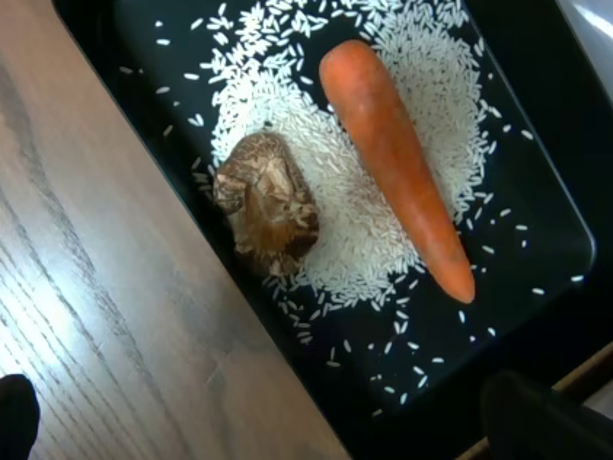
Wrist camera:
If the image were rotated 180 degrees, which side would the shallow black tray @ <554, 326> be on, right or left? left
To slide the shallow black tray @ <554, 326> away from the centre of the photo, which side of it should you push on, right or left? left
